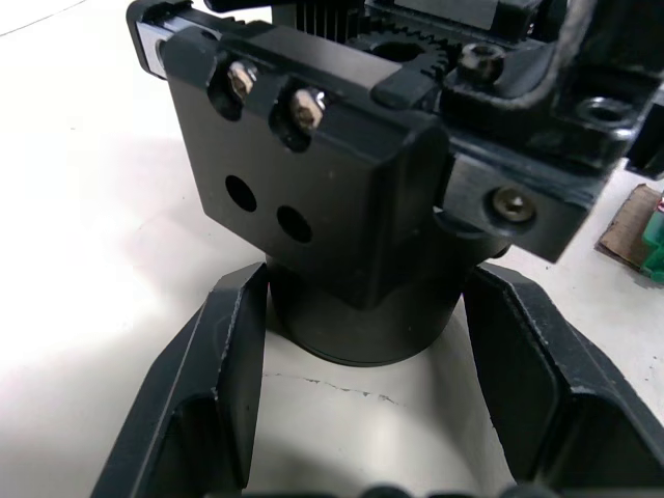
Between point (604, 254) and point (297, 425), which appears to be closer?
point (297, 425)

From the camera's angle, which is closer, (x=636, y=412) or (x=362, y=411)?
(x=636, y=412)

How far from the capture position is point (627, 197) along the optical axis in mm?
135

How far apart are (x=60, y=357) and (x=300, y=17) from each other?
8.7cm

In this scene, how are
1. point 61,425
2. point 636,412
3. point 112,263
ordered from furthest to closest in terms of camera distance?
point 112,263, point 61,425, point 636,412

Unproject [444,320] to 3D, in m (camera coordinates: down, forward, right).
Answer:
(0.014, 0.081, 0.023)

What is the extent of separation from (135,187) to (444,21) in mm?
104

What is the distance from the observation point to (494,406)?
2.88 inches

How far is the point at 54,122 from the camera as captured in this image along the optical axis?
15.0 centimetres

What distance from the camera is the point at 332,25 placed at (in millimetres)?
69

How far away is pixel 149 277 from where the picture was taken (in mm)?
105

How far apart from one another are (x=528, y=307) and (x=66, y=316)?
10.0cm

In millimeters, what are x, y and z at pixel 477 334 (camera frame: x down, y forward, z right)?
(17, 81, 29)

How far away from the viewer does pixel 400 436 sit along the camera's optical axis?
82mm

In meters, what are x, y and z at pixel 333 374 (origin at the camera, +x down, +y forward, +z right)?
(0.028, 0.090, 0.001)

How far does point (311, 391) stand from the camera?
8.8cm

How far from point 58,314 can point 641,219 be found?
16.6 centimetres

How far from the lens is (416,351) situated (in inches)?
3.54

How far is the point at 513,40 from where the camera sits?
59 millimetres

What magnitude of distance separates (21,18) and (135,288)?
204mm

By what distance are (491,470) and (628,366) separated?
0.044 m

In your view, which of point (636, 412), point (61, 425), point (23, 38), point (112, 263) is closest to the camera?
point (636, 412)

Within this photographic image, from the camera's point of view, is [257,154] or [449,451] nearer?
[257,154]
